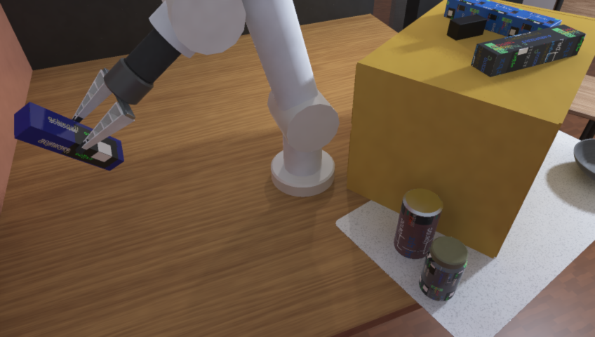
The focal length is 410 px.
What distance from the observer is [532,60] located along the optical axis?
0.665 meters

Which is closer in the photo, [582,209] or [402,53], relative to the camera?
[402,53]

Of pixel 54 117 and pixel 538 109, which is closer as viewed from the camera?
pixel 538 109

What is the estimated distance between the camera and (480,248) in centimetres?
74.7

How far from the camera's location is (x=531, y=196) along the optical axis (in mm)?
861

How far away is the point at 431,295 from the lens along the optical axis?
67.1 cm

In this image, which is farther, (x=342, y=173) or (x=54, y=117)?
(x=342, y=173)

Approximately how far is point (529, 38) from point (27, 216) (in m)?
1.000

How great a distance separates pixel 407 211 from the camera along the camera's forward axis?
68.1 cm

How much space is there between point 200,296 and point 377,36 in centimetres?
114.7

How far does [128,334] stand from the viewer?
2.123ft

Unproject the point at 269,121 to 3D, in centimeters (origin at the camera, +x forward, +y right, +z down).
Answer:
(108.7, -7.4, -12.4)

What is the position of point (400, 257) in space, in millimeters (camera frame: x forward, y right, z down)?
(749, 189, 162)

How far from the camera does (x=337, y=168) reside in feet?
3.088

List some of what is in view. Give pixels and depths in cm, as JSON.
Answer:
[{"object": "can", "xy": [417, 222], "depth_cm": 67.8}, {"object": "box", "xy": [500, 16], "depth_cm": 75.7}, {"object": "block", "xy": [466, 27], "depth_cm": 74.4}, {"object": "jar", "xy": [443, 268], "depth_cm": 62.5}]

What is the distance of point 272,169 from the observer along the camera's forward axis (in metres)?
0.889

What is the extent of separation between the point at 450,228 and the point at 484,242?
0.202 feet

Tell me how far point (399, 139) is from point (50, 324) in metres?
0.659
